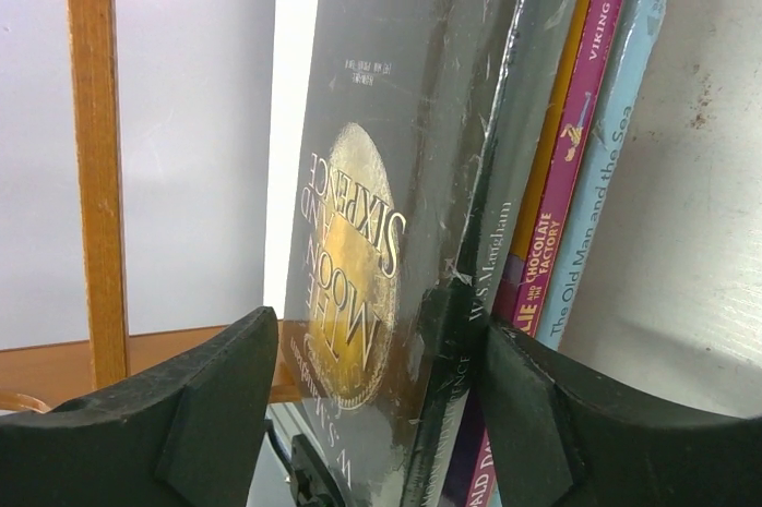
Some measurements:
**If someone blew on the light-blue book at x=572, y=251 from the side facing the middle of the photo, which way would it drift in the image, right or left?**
right

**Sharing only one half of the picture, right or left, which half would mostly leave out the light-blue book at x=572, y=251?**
left

